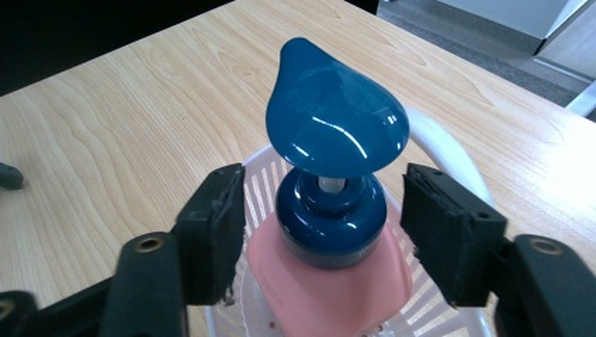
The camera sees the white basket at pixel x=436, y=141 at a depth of 10 centimetres.
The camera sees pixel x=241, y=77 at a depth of 35 centimetres.
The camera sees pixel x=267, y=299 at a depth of 13 centimetres.
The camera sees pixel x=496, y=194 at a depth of 25 centimetres.
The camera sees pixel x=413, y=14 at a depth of 158 centimetres.
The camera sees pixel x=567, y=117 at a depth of 29 centimetres.
